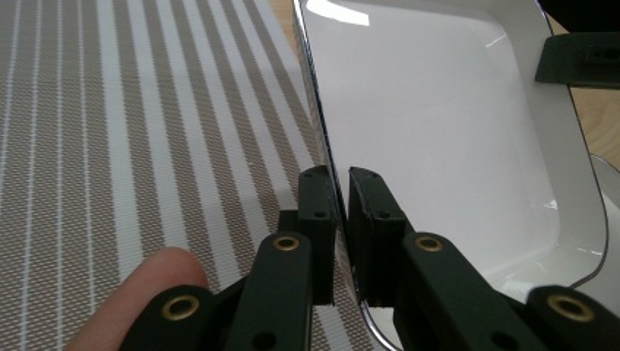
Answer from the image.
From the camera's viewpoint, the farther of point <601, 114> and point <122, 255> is point <601, 114>.
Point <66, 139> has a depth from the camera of 18.7cm.
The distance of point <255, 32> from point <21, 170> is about 20.3cm.
